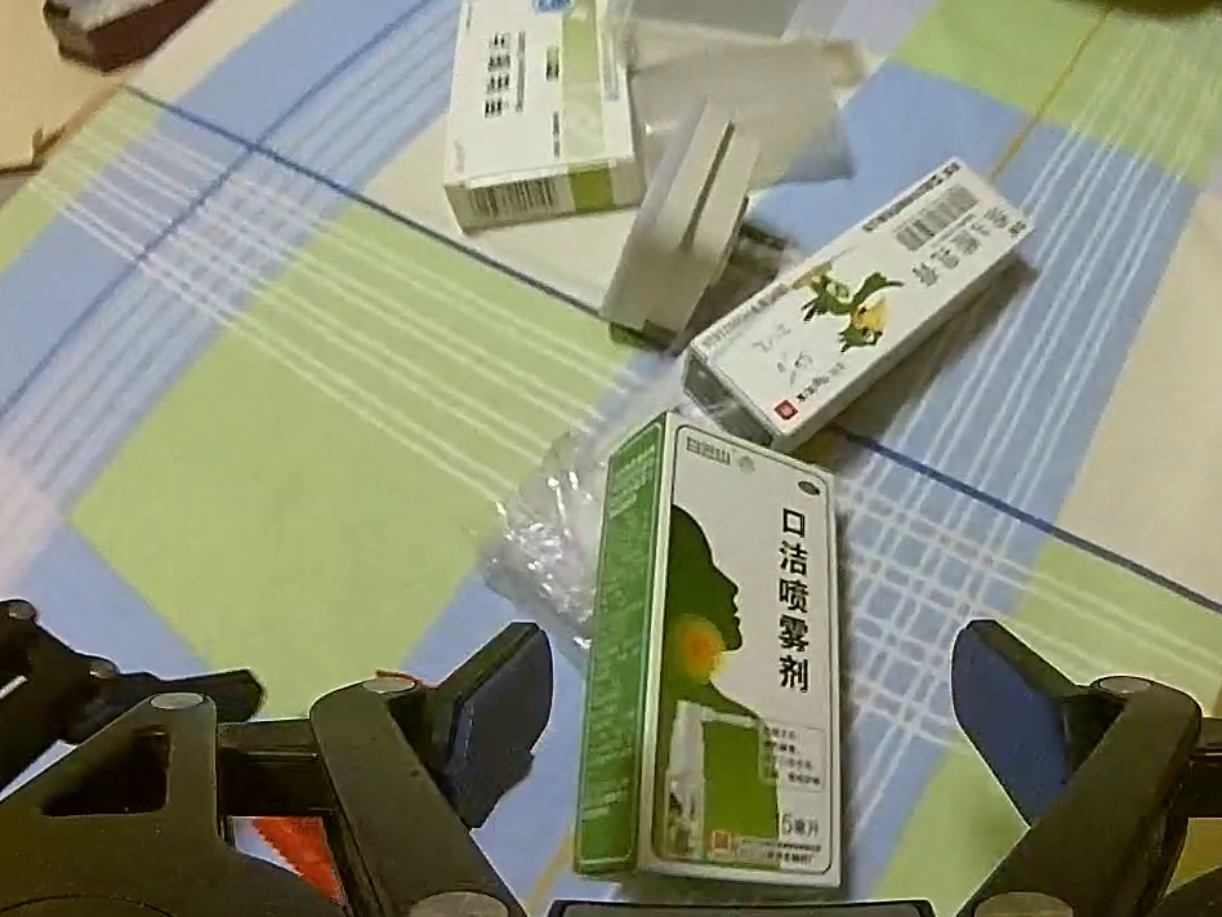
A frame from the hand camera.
In this shot, the vertical image direction of the green spray box at (710, 757) with respect to the white-green box at (538, 141) is down.
In terms of distance from the viewer, the green spray box at (710, 757) is, compared with the white-green box at (538, 141), closer.
